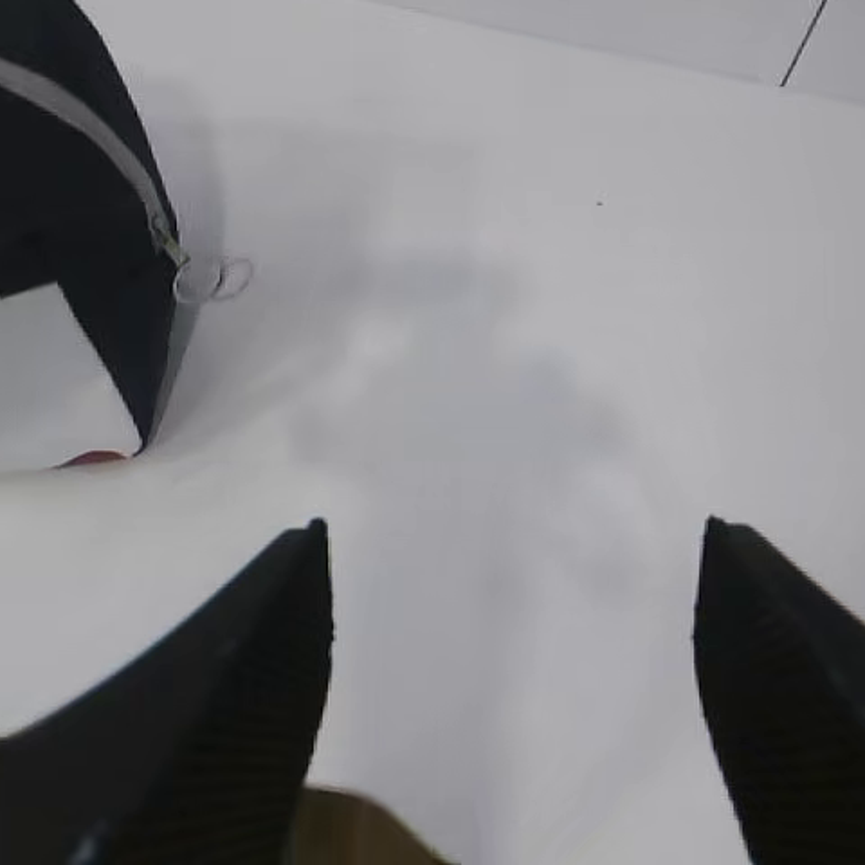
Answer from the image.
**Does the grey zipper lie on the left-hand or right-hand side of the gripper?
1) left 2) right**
1)

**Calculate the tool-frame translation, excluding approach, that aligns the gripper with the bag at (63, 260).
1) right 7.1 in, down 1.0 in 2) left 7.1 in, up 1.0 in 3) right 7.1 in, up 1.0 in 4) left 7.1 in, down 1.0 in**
4)

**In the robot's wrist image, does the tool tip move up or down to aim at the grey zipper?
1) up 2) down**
1)

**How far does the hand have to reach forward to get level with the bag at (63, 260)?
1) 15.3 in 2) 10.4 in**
2)

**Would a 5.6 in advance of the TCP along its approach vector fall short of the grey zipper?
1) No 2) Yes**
2)

